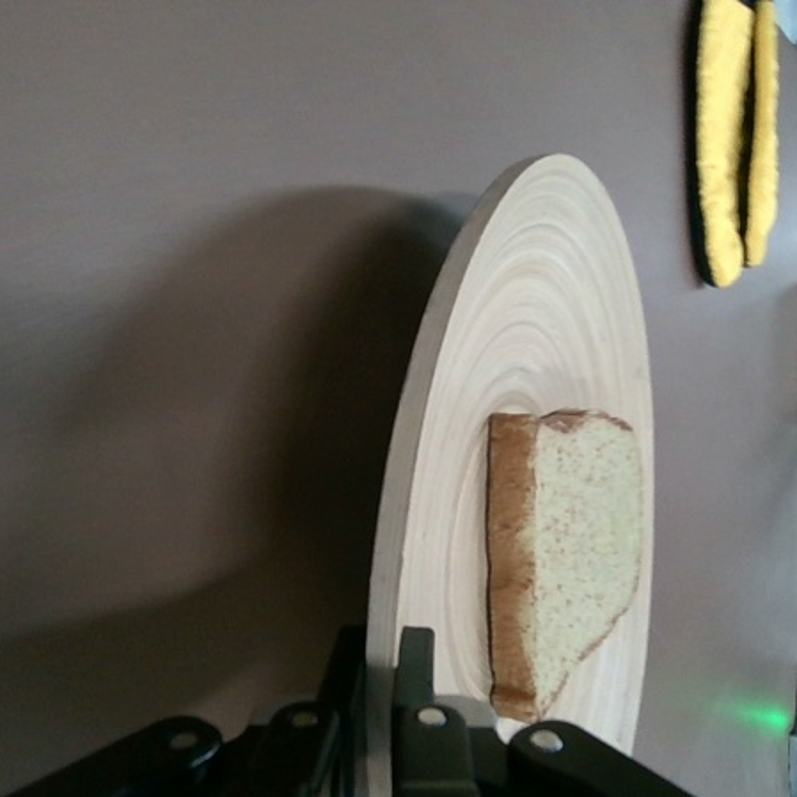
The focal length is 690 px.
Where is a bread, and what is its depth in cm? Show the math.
Location: (581, 533)
Opposite edges: (564, 410), (564, 687)
Span in the image = 687 - 410 = 277 px
Real span ≈ 11.0 cm
Depth = focal length * real span / span in the image = 690 * 11.0 / 277 = 27.4 cm
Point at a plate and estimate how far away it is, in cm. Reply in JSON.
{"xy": [536, 304], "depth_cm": 25.9}
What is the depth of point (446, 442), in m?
0.219
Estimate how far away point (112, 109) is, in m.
0.171
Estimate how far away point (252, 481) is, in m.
0.211
